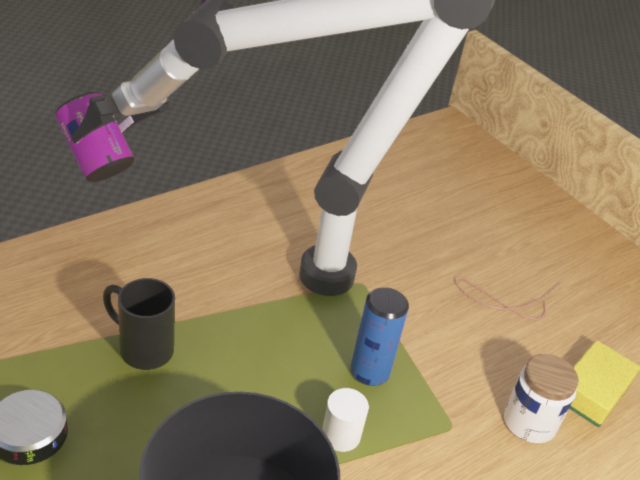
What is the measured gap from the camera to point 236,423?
94.3cm

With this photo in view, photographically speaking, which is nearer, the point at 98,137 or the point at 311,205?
the point at 98,137

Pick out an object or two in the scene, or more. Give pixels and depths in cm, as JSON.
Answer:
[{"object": "sponge", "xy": [601, 382], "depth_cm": 109.7}, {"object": "jar", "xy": [541, 398], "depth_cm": 100.6}]

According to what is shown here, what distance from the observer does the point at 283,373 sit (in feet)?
3.567

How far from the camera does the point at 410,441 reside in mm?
1033

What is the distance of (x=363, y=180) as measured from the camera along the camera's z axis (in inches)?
42.79

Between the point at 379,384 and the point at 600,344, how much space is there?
315 millimetres

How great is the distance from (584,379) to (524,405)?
122 millimetres

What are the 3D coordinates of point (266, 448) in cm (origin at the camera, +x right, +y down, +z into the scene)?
(-6.1, 23.8, 96.5)

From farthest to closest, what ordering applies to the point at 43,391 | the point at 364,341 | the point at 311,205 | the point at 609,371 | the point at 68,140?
the point at 311,205
the point at 68,140
the point at 609,371
the point at 364,341
the point at 43,391

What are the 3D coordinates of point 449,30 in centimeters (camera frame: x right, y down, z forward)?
(14.1, -22.8, 91.9)

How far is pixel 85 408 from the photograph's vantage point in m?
1.008

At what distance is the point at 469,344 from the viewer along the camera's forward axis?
46.15 inches

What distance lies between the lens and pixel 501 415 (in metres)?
1.085

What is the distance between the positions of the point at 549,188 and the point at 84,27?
2.260m

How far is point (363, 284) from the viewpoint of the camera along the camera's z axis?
1236 millimetres

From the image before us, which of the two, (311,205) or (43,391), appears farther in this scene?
(311,205)

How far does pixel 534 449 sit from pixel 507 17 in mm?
3010
